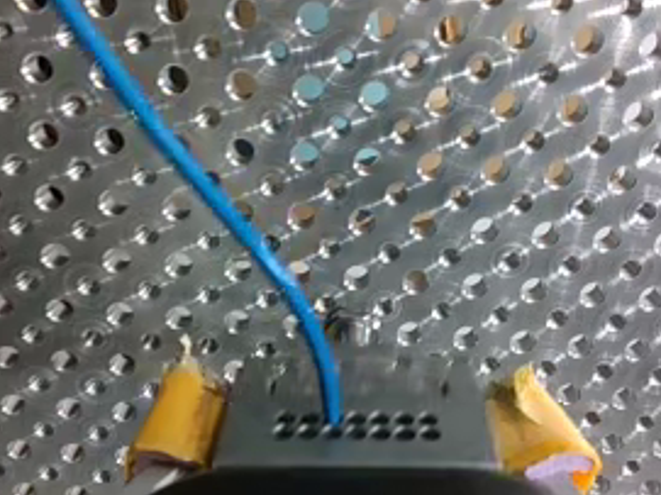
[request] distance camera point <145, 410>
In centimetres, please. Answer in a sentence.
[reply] I'd say 26.9 cm.
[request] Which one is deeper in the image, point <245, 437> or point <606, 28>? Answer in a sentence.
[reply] Point <606, 28> is more distant.
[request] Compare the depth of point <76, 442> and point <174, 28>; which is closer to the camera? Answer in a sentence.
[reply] It's point <174, 28>.
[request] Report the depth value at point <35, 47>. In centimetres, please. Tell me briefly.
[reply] 22.2 cm.
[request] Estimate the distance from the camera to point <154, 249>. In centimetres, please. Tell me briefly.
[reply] Roughly 24.5 cm from the viewpoint.
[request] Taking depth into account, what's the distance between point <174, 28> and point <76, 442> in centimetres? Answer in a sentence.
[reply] That's roughly 15.6 cm.
